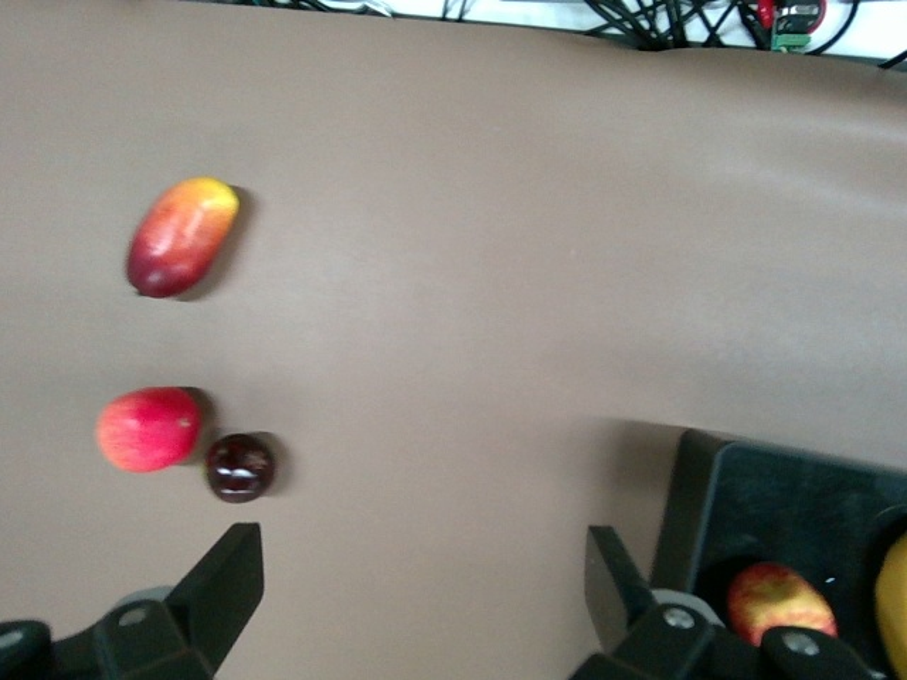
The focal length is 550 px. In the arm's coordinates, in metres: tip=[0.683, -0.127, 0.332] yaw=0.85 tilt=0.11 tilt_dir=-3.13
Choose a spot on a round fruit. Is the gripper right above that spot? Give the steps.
Round fruit: at (241, 466)
Going straight down, the gripper lands at: (475, 411)
Offset right in the picture ≈ -0.198 m
Offset up in the picture ≈ -0.040 m
Picture right, in the arm's axes = (cos(yaw), sin(yaw)) = (cos(0.85), sin(0.85)) = (0.660, 0.751)
Picture up, in the arm's axes = (-sin(yaw), cos(yaw)) = (-0.751, 0.660)
Move = offset right · picture right + offset up · picture up = -0.198 · (0.660, 0.751) + (-0.040) · (-0.751, 0.660) = (-0.101, -0.175) m
Goal = tip + move = (0.683, -0.127) + (-0.101, -0.175) = (0.582, -0.302) m
Length of the move = √((-0.101)² + (-0.175)²) = 0.202 m
Lined up (within 0.02 m)? 0.202 ≥ 0.02, so no
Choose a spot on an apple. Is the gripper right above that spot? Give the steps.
Apple: at (770, 595)
Going straight down, the gripper lands at: (475, 411)
Offset right in the picture ≈ 0.230 m
Offset up in the picture ≈ -0.140 m
Picture right, in the arm's axes = (cos(yaw), sin(yaw)) = (cos(0.85), sin(0.85)) = (0.660, 0.751)
Picture up, in the arm's axes = (-sin(yaw), cos(yaw)) = (-0.751, 0.660)
Move = offset right · picture right + offset up · picture up = 0.230 · (0.660, 0.751) + (-0.140) · (-0.751, 0.660) = (0.257, 0.080) m
Goal = tip + move = (0.683, -0.127) + (0.257, 0.080) = (0.940, -0.047) m
Length of the move = √(0.257² + 0.080²) = 0.269 m
Lined up (within 0.02 m)? 0.269 ≥ 0.02, so no
